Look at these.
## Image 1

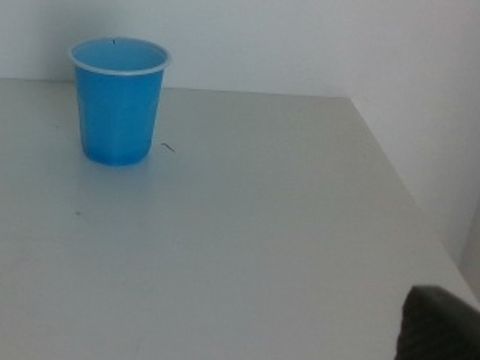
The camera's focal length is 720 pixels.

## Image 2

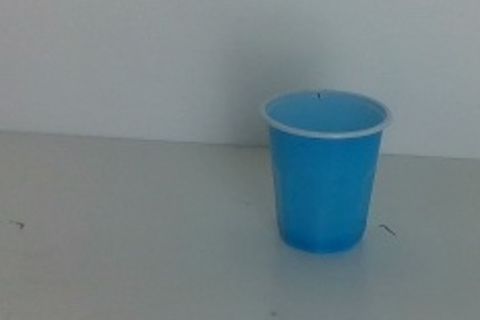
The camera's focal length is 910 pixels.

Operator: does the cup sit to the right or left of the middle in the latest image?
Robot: right
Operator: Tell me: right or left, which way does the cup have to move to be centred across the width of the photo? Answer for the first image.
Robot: right
